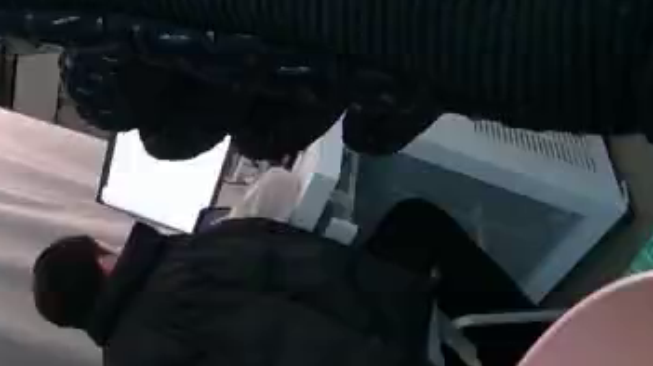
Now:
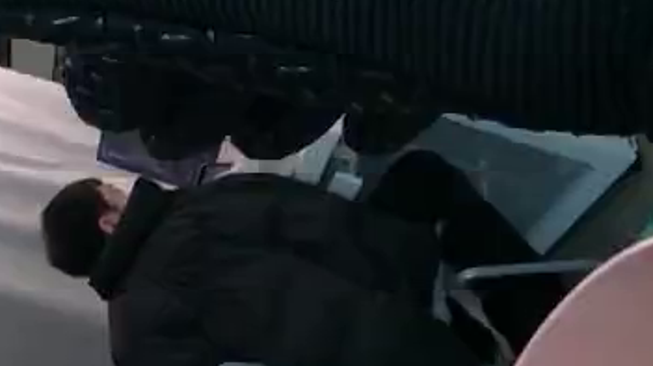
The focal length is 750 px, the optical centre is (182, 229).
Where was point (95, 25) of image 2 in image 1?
on the gripper
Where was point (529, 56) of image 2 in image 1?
on the gripper
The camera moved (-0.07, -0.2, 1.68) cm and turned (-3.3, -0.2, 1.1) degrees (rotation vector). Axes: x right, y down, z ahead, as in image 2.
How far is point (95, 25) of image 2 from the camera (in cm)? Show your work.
Same point in image 1: it moves with the camera, so can't triangulate
Depth ≈ 8.1 cm
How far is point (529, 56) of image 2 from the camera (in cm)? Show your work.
Same point in image 1: it moves with the camera, so can't triangulate
Depth ≈ 6.5 cm
